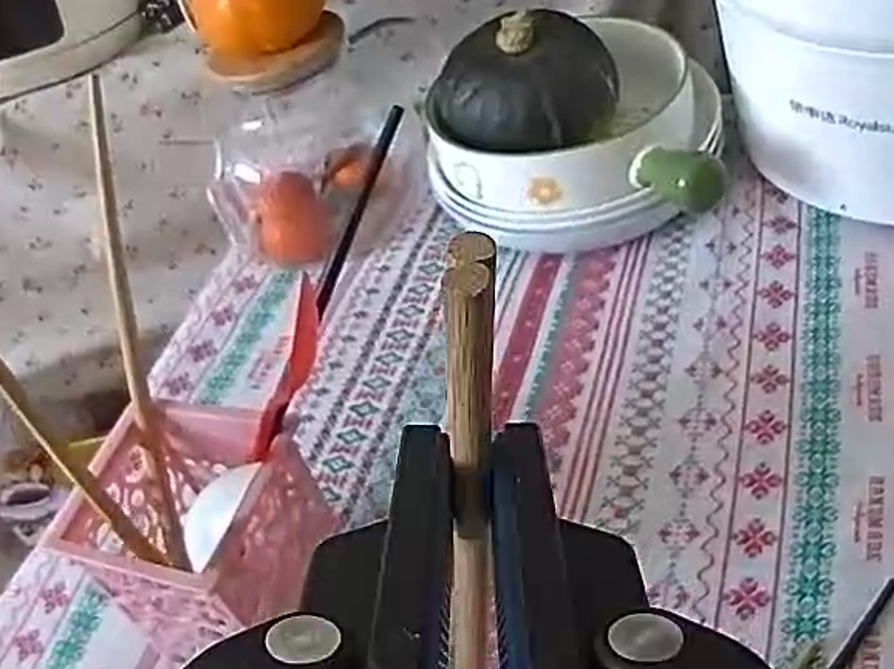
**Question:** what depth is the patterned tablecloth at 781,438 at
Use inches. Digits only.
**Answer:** 15.4

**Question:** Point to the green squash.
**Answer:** 549,113

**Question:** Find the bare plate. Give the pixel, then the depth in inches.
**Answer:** bare plate not visible

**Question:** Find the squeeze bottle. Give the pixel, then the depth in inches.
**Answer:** not in the image

